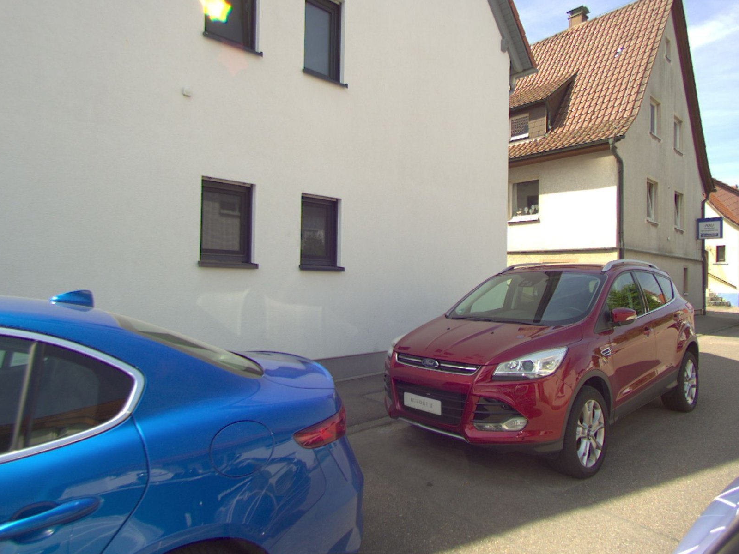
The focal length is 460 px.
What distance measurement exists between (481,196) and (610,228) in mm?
6364

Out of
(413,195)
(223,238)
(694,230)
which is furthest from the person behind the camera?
(694,230)

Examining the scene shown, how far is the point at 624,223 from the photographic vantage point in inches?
505

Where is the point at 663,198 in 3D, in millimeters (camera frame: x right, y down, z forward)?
(9748, -2502, 15373)

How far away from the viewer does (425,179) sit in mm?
7678

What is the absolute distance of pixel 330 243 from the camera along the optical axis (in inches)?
260

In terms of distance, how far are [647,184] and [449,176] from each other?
9.69 m

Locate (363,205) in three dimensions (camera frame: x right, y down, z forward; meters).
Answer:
(-0.09, -1.03, 6.80)

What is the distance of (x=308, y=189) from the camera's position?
6.17 metres

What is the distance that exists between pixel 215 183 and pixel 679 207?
17981 mm

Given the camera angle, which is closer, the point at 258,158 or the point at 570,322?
the point at 570,322

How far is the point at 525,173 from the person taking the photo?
15.0 meters

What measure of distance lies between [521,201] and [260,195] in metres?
15.2

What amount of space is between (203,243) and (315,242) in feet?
5.30

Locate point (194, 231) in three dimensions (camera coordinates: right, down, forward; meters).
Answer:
(-1.98, -0.49, 5.12)

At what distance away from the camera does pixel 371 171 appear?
689cm

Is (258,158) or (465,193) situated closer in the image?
(258,158)

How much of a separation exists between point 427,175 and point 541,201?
8201 mm

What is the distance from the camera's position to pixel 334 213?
655cm

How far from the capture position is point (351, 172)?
6.65m

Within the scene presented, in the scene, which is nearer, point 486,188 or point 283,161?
point 283,161

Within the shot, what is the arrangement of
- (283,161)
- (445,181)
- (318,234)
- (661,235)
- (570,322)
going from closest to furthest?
(570,322) → (283,161) → (318,234) → (445,181) → (661,235)

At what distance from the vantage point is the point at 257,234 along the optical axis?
223 inches
